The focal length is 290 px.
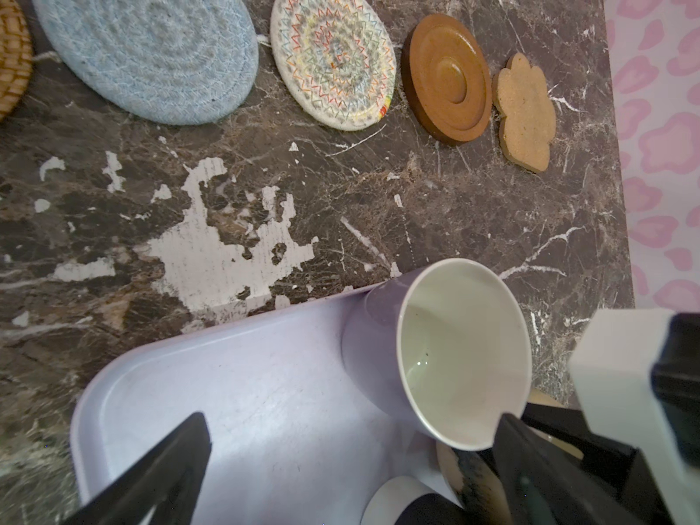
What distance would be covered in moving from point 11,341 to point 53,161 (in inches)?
3.25

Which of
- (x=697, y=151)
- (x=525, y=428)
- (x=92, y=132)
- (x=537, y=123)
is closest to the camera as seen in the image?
(x=525, y=428)

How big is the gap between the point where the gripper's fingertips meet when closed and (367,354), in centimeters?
7.3

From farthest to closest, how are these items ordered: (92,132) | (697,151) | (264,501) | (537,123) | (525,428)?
(697,151), (537,123), (264,501), (92,132), (525,428)

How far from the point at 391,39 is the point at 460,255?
0.626 ft

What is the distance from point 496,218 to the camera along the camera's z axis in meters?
0.315

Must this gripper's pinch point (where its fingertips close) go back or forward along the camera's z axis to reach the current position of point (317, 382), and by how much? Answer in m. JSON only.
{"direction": "forward", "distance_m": 0.111}

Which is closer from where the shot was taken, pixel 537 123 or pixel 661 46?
pixel 537 123

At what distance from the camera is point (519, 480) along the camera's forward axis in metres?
0.082

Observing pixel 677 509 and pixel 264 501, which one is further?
pixel 264 501

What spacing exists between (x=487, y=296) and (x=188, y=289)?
0.176 m

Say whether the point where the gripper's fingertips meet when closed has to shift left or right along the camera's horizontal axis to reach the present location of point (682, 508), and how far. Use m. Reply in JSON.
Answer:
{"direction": "right", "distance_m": 0.097}

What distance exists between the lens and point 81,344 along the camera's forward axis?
0.147 m

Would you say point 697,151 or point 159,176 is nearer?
point 159,176

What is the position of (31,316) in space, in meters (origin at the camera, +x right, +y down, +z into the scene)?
(-0.152, 0.024, 0.139)

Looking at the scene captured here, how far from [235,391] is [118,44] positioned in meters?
0.191

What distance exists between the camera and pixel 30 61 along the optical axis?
140 mm

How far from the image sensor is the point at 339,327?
21.4 cm

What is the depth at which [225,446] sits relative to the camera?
6.88 inches

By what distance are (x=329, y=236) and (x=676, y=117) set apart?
2.079 feet

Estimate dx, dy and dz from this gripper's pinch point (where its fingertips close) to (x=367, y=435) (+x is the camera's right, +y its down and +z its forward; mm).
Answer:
(14, 72, 129)

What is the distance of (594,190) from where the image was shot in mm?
431

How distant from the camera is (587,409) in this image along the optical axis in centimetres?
9.6

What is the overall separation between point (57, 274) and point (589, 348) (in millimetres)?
228

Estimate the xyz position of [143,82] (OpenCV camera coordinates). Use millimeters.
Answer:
(-112, -91, 159)

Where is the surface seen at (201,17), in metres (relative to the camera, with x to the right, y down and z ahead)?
(-0.089, -0.137, 0.175)

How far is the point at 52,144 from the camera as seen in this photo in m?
0.145
